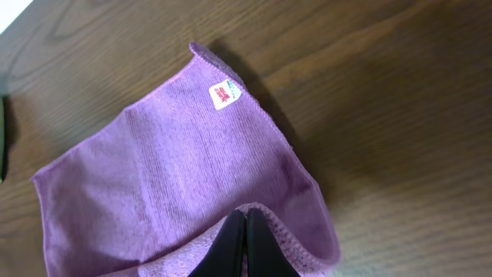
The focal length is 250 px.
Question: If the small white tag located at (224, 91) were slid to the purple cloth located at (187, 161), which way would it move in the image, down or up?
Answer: Down

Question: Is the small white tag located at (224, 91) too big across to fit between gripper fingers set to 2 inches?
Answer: No

